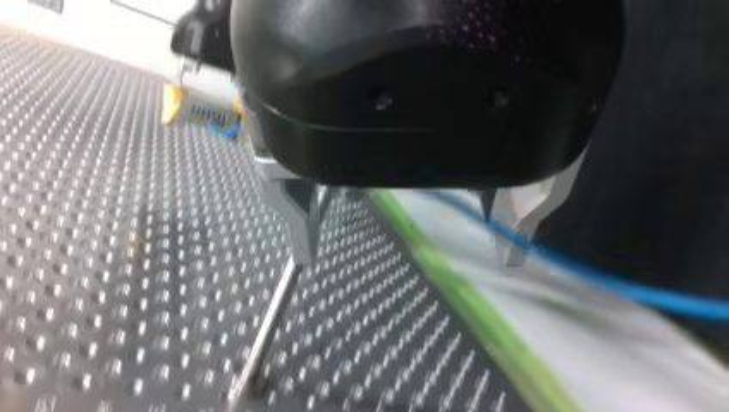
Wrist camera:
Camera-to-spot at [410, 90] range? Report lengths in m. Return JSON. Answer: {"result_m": 0.085}
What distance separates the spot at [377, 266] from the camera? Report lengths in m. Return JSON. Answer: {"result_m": 0.445}
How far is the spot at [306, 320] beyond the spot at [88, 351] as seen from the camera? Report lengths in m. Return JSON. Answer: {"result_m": 0.095}
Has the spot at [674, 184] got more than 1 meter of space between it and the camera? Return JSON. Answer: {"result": false}
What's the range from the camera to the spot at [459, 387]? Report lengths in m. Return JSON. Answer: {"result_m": 0.327}
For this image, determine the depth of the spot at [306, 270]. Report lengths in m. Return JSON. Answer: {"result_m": 0.386}
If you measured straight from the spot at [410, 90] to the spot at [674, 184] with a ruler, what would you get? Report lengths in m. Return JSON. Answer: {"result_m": 0.793}
